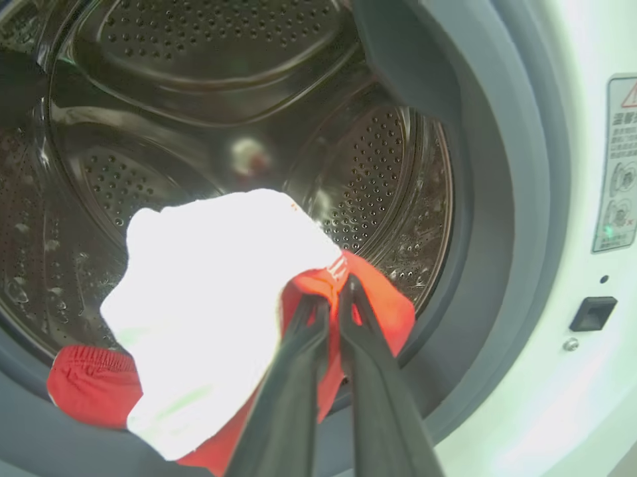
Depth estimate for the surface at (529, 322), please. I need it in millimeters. 163 millimeters
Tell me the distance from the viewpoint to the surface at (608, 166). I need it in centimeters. 13.0 centimeters
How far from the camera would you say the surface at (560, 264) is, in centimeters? 15.5 centimeters
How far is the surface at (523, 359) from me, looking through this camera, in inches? 7.2 inches
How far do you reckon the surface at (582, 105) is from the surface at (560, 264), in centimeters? 7.9 centimeters
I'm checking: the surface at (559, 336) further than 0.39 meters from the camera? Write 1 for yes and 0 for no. 0
